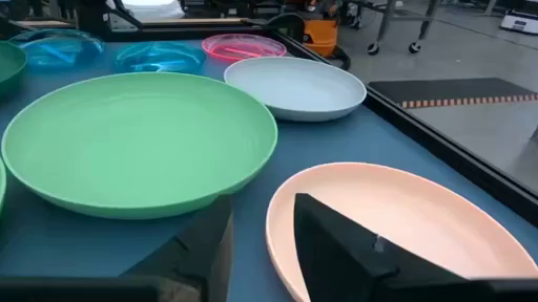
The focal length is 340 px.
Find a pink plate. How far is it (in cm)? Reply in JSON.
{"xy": [232, 47], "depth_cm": 64.5}
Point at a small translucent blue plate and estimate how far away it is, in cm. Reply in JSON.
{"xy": [150, 57], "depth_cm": 57.0}
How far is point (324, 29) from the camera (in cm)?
305.4
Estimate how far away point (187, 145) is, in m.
0.346
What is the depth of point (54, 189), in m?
0.262
